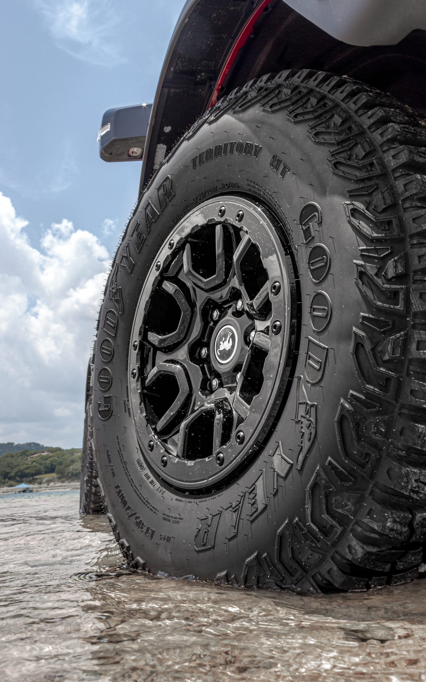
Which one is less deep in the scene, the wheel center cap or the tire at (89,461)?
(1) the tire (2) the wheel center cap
(2) the wheel center cap
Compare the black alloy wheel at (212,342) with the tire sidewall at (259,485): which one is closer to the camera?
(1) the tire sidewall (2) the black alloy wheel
(1) the tire sidewall
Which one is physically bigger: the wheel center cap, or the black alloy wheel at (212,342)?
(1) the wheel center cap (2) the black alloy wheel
(2) the black alloy wheel
